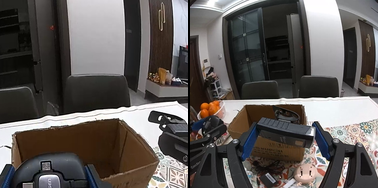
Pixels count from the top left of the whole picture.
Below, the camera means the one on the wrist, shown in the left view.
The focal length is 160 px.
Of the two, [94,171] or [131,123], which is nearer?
[94,171]

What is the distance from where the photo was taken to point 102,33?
1455 mm

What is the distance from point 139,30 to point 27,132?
3122mm

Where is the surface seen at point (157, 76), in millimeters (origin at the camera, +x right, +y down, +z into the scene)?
(1166, -352, 2687)

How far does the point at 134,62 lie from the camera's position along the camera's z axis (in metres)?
3.219

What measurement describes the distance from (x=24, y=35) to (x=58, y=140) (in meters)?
1.660

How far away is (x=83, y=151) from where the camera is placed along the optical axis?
13.20 inches

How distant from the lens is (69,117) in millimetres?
628

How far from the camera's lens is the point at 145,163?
26.2cm

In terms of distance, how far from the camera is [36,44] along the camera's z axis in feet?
4.798

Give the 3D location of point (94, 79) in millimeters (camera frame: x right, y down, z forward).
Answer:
(5, -79, 876)

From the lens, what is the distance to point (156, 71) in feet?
9.463

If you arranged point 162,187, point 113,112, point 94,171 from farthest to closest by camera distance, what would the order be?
point 113,112 → point 162,187 → point 94,171

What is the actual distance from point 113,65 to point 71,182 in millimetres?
1592

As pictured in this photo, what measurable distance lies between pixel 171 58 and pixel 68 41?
95.78 inches

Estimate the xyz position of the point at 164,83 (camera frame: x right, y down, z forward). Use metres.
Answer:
(1.275, -0.238, 2.621)

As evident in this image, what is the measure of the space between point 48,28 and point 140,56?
2.074 metres

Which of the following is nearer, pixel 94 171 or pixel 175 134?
pixel 94 171

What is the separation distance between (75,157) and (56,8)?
1514mm

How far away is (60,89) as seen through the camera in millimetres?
1701

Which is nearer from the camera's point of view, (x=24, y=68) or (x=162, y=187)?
(x=162, y=187)

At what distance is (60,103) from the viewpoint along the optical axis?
176.3cm

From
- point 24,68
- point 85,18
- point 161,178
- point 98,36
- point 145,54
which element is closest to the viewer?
point 161,178
